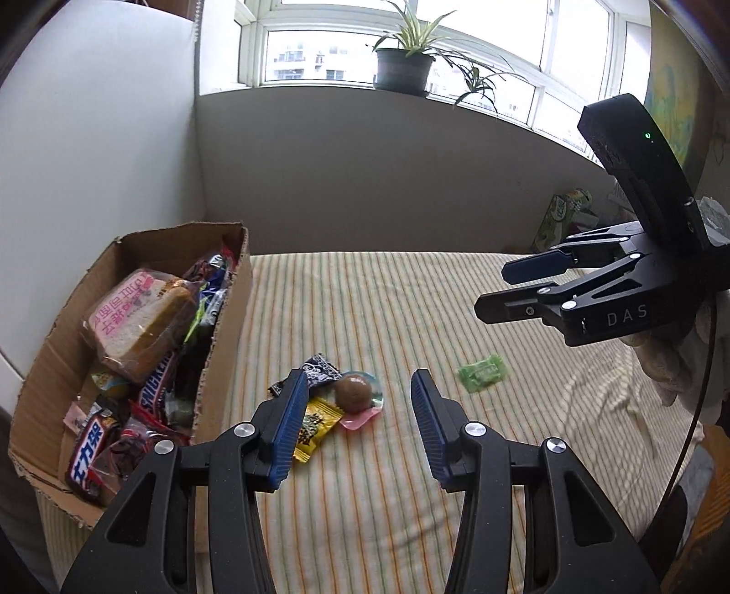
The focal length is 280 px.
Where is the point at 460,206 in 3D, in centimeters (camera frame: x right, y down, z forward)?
(30.5, -28.9, 77.3)

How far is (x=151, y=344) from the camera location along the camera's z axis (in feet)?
0.500

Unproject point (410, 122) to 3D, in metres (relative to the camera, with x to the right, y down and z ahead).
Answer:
(0.125, -0.443, 0.579)

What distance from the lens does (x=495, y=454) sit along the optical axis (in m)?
0.061

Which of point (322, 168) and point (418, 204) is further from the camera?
point (418, 204)

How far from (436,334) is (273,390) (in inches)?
5.92

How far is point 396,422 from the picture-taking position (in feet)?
0.611

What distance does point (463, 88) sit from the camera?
111.0 cm

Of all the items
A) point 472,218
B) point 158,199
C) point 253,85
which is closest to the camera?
point 158,199

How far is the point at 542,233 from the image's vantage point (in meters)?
0.871

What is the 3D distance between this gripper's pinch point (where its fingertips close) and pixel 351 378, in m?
0.064

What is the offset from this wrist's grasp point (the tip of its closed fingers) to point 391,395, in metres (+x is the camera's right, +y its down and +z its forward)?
(0.024, 0.035, 0.072)

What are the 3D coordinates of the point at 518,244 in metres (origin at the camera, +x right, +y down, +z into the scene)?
(0.598, -0.218, 0.919)

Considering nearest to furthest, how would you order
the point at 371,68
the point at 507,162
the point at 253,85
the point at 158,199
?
the point at 158,199
the point at 507,162
the point at 253,85
the point at 371,68

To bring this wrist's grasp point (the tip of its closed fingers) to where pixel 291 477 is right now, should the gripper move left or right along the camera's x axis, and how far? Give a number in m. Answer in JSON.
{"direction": "left", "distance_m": 0.042}

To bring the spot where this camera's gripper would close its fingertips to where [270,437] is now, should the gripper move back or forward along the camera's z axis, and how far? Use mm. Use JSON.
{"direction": "back", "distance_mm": 57}

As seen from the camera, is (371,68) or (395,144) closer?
(395,144)

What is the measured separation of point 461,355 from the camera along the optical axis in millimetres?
235

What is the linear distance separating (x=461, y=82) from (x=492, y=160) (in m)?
0.882

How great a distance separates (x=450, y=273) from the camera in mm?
318

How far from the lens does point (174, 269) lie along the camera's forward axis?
254mm

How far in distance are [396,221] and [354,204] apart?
0.445 ft

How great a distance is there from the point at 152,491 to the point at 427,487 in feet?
0.522

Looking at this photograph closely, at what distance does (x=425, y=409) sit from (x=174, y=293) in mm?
180

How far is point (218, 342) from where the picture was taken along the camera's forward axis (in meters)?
0.151

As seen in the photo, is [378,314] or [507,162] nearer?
[378,314]

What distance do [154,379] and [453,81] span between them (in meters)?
1.665
